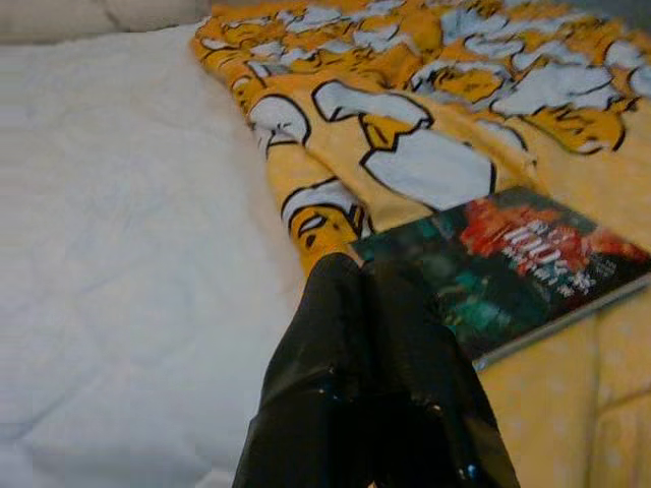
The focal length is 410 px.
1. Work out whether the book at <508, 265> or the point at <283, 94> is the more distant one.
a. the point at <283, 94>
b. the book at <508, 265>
a
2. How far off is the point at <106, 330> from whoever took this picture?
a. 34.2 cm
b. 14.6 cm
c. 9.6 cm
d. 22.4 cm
a
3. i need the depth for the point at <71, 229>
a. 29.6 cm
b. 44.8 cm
b
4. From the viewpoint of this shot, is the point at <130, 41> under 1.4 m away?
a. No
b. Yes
b
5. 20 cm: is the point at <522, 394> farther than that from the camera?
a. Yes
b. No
a
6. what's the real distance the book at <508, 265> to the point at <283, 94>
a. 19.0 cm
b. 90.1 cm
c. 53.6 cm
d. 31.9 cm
d
